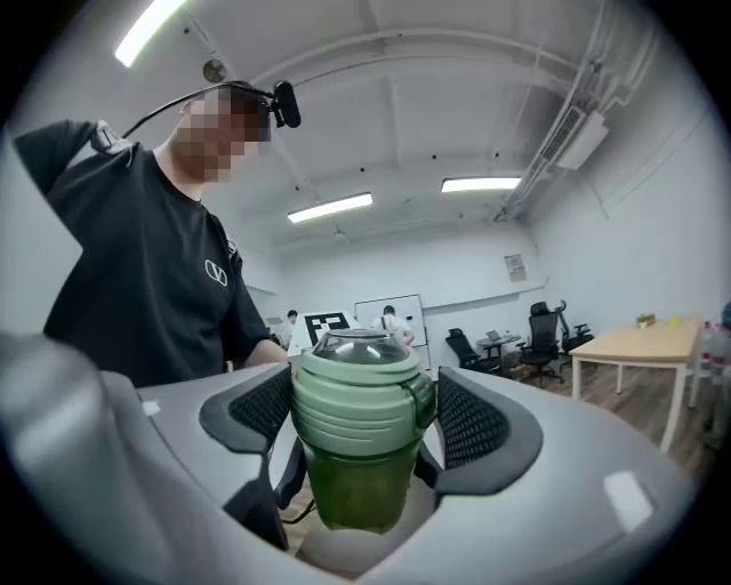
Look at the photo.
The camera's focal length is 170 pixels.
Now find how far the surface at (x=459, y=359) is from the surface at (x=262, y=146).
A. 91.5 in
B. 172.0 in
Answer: B. 172.0 in
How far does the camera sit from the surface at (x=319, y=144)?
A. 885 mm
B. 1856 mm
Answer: B. 1856 mm
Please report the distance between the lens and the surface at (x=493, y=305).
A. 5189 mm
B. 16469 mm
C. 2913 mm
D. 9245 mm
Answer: C. 2913 mm
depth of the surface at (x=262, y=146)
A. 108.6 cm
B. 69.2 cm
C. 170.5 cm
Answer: C. 170.5 cm
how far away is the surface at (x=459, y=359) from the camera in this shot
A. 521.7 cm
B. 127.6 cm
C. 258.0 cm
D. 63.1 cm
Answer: C. 258.0 cm
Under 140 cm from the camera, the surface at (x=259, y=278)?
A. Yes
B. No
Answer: B. No
